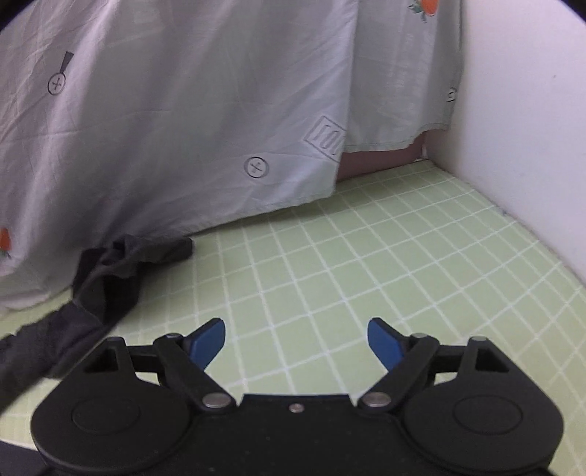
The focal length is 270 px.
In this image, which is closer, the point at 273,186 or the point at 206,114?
the point at 206,114

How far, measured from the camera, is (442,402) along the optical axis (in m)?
0.050

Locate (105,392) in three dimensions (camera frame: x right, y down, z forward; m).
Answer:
(-0.048, 0.034, 0.048)

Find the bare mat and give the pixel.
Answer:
[348,274]

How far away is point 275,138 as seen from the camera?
274mm

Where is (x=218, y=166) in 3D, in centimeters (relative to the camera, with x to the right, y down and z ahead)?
(-8.8, -9.7, 27.8)

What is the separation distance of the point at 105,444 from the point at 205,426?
2.3 cm

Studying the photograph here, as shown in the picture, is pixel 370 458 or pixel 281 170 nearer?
pixel 370 458

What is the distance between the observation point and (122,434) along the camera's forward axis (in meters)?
0.037

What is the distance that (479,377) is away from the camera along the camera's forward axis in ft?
0.181

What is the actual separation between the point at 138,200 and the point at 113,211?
0.120ft

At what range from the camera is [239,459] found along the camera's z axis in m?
0.038

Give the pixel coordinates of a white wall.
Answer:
(523,110)

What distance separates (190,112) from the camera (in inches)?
8.87

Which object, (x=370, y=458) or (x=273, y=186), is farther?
(x=273, y=186)

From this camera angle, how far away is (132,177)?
0.248 metres

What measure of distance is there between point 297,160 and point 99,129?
0.221 metres

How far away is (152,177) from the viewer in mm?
258

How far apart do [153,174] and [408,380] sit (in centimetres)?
29.5
